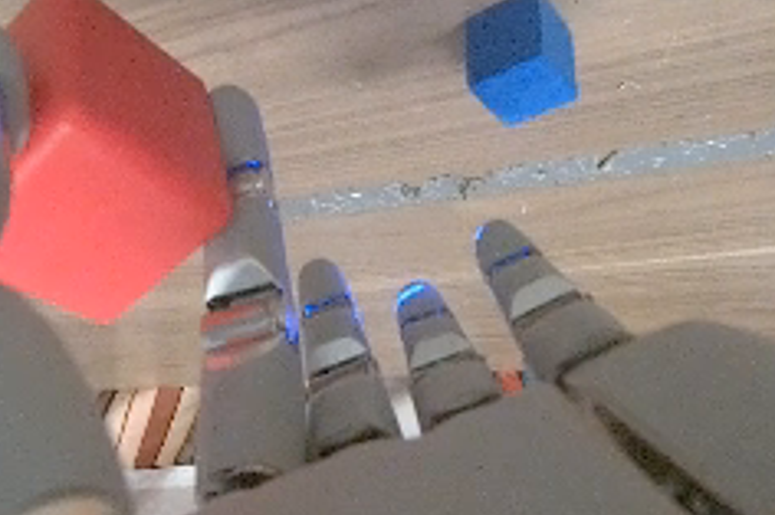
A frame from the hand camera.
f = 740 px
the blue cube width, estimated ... 3.2 cm
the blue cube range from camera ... 21.5 cm
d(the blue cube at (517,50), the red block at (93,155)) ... 13.6 cm
